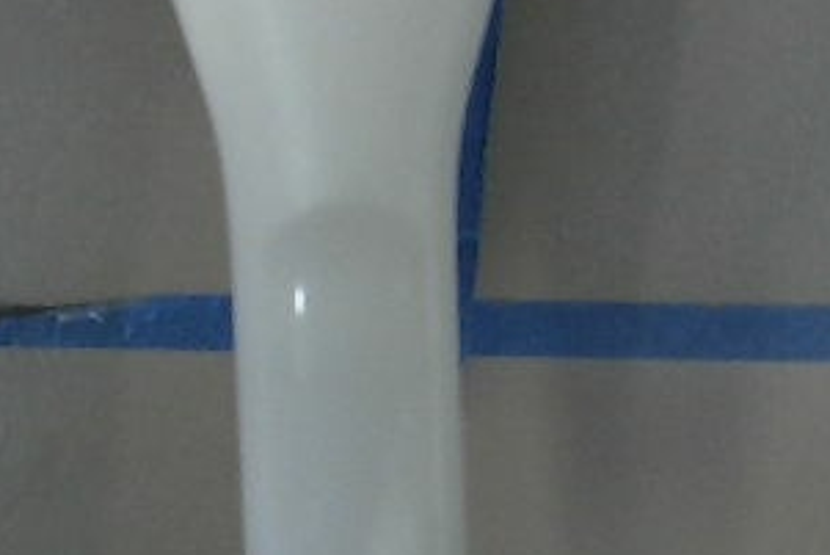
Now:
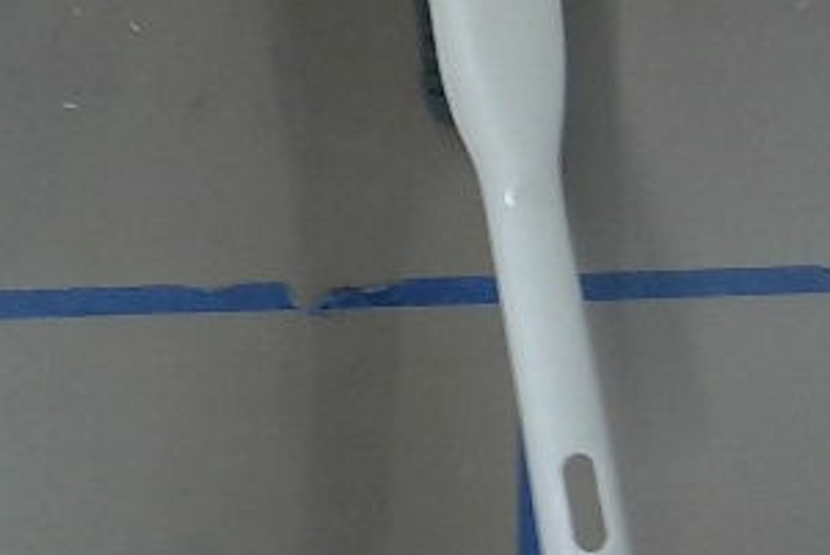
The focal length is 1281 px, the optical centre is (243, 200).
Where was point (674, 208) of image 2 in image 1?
[785, 174]
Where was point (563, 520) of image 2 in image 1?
out of view
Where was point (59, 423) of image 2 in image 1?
out of view
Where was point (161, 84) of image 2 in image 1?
out of view
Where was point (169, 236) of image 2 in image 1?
out of view
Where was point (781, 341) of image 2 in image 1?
out of view
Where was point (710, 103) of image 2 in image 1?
out of view
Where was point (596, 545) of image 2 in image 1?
out of view
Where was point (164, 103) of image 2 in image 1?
out of view
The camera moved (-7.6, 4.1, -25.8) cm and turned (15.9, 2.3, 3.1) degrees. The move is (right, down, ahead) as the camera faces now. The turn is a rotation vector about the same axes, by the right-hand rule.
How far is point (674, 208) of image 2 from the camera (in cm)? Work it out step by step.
Same point in image 1: (785, 174)
Lens distortion: small
With the camera's turn undone = (785, 174) rotated by (-15.9, -2.3, -3.1) degrees = (748, 505)
Disparity in y = 505 - 208 = 297 px
Pixels from centre = 505 - 200 = 305 px
Depth = (focal length * move down - pixels from centre * move ahead) / disparity = (1281 * 4.1 - 305 * (-25.8)) / 297 = (5252.1 - (-7869)) / 297 = 13121.1 / 297 = 44.2 cm
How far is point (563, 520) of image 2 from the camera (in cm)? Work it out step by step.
Same point in image 1: out of view, so can't triangulate
Depth: about 36.3 cm
